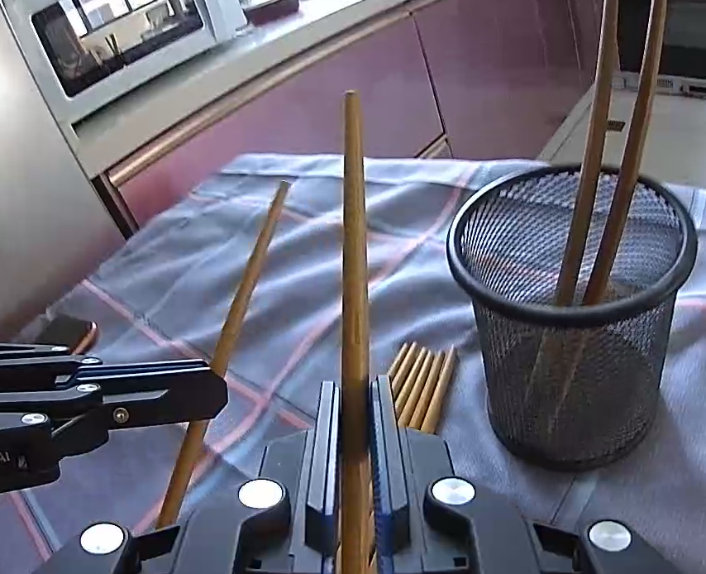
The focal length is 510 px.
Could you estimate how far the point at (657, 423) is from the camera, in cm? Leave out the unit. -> 19.2
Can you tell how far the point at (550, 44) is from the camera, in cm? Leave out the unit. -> 155.7
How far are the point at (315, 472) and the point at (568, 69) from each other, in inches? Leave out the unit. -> 80.6
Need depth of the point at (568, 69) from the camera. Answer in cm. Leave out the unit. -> 172.9
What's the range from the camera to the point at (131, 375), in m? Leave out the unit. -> 0.159
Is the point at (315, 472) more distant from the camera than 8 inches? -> No
